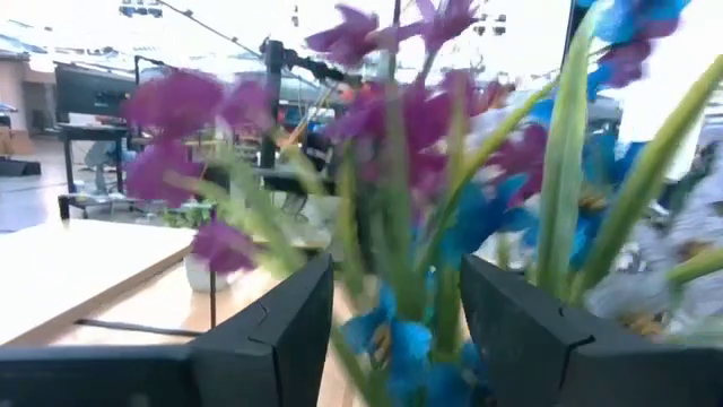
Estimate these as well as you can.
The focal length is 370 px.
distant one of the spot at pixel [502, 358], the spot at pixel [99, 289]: spot at pixel [99, 289]
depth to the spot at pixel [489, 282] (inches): 3
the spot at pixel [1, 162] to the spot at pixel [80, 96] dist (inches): 48
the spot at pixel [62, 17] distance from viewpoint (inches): 135
